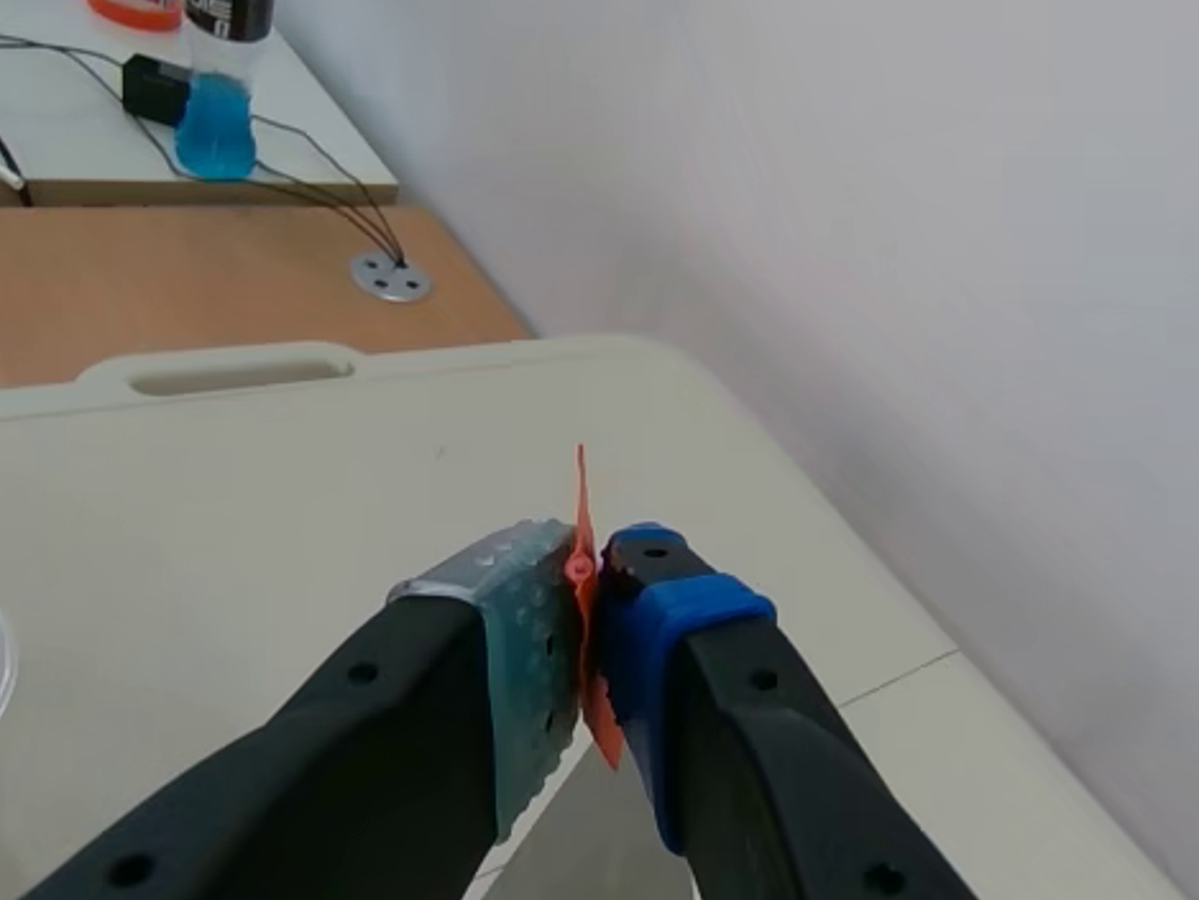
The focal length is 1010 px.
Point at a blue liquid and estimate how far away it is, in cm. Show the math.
Location: (210, 136)
Edges: (216, 75), (216, 177)
Span in the image = 177 - 75 = 102 px
True span ~ 8.7 cm
Depth = focal length * true span / span in the image = 1010 * 8.7 / 102 = 86.1 cm
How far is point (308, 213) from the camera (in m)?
0.947
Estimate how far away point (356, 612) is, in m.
0.400
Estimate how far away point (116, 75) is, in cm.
95.3
